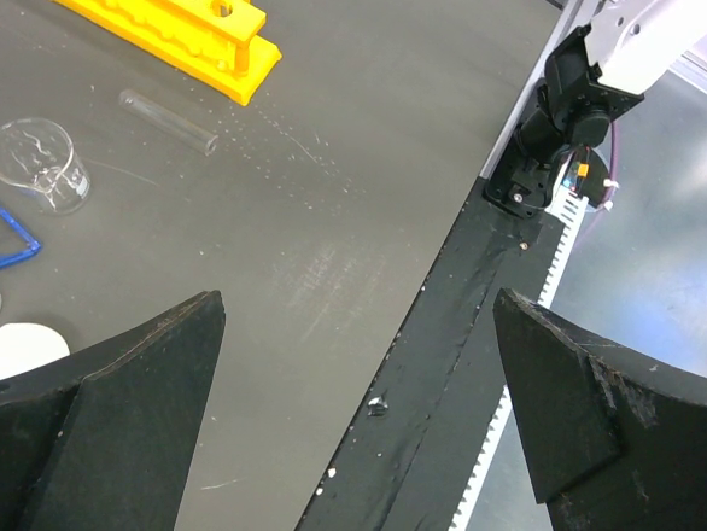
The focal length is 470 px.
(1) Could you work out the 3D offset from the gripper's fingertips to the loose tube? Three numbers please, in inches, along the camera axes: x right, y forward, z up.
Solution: (-7.2, 12.1, 5.3)
